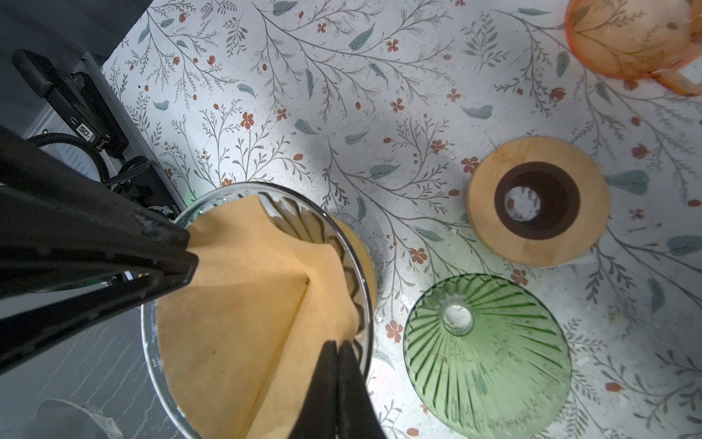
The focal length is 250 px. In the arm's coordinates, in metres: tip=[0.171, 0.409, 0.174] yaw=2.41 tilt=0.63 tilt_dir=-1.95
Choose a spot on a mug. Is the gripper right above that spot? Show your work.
Mug: pixel (630, 38)
Spot straight below the gripper: (375, 286)
Offset right in the image: about 0.225 m
Offset up in the image: about 0.205 m
Image right, in the arm's axes = (cos(yaw), sin(yaw)) = (cos(2.41), sin(2.41)) = (-0.744, 0.668)
Image up, in the arm's axes = (-sin(yaw), cos(yaw)) = (-0.668, -0.744)
Move = offset right * image right + offset up * image up = 0.225 * (-0.744, 0.668) + 0.205 * (-0.668, -0.744) = (-0.304, -0.002) m
Goal = tip + move = (0.171, 0.409) + (-0.304, -0.002) = (-0.133, 0.407) m
Distance to move = sqrt((-0.304)^2 + (-0.002)^2) = 0.304 m
Lined up (within 0.02 m)? 0.304 >= 0.02, so no
